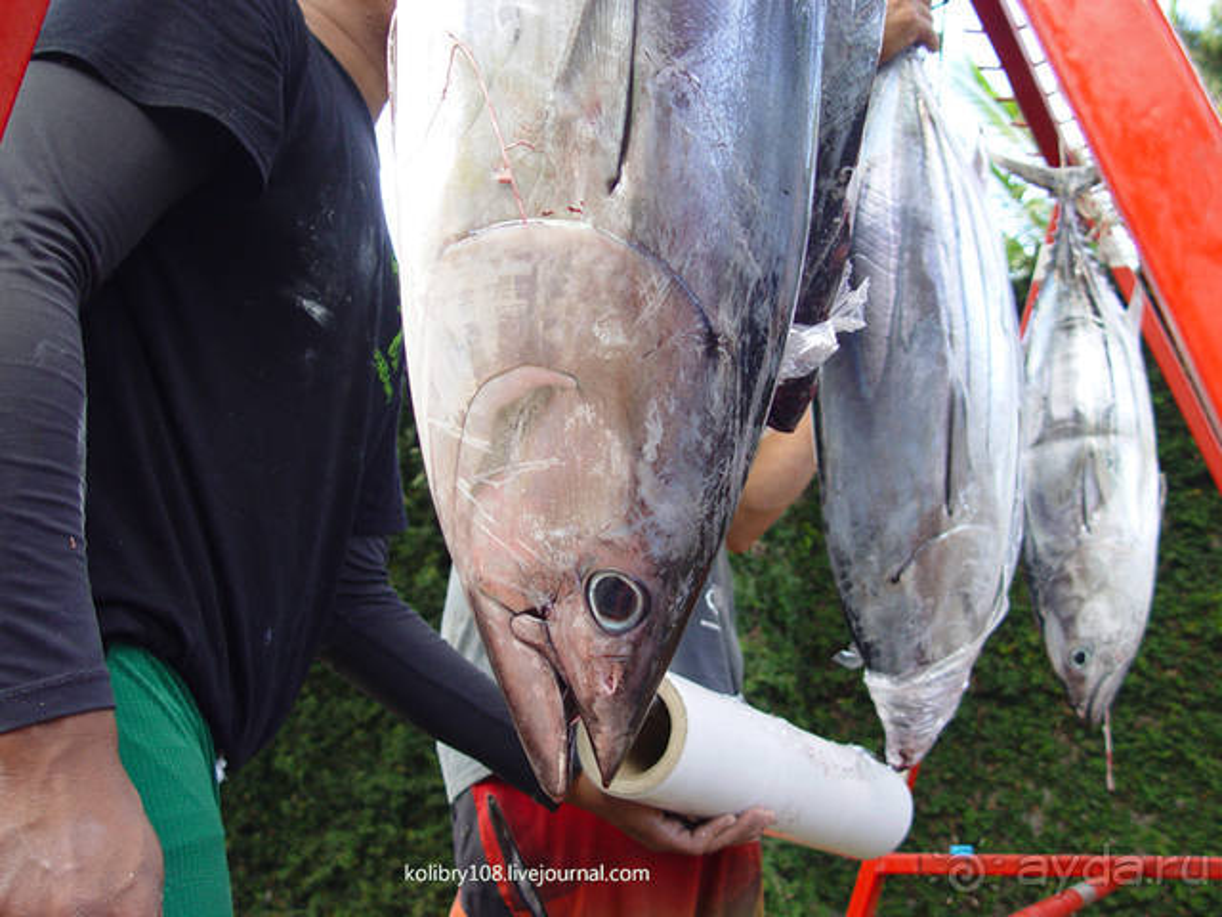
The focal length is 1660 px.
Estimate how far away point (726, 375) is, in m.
0.930
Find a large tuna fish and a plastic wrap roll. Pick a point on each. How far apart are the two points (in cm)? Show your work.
Large tuna fish: pixel (921, 419), depth: about 137.6 cm
Plastic wrap roll: pixel (760, 770), depth: about 157.2 cm
Gap across the image: about 34.8 cm
Depth gap = 157.2 - 137.6 = 19.6 cm
Straight-line distance = sqrt(gap across the image^2 + depth gap^2) = sqrt(34.8^2 + 19.6^2) = 39.9 cm
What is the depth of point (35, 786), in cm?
94.6
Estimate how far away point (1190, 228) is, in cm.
135.8
